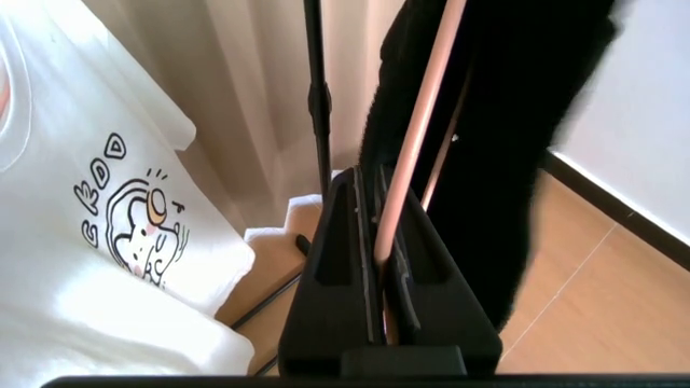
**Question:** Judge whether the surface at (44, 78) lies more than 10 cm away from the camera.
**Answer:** Yes

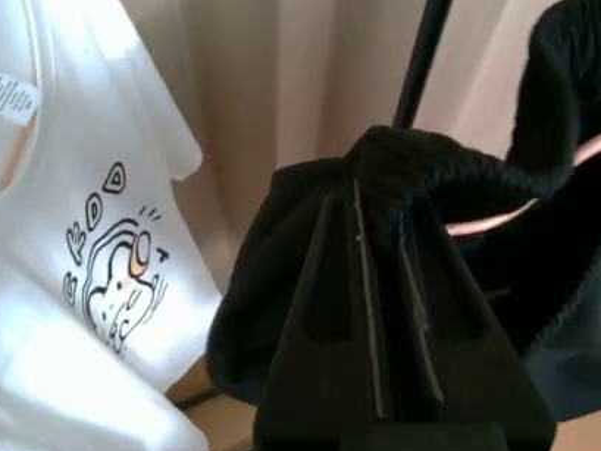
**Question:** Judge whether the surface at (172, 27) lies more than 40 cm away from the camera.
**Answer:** Yes

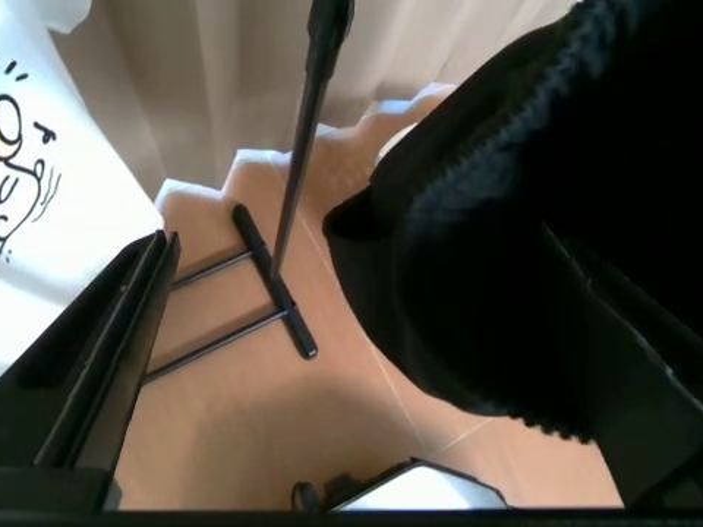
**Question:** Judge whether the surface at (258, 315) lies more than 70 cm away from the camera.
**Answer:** Yes

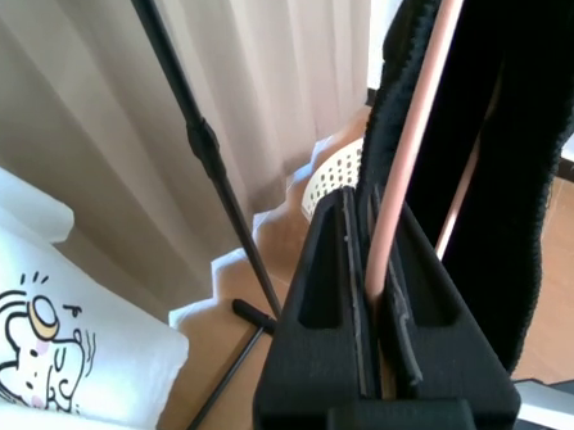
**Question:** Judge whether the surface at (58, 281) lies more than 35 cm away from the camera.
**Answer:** Yes

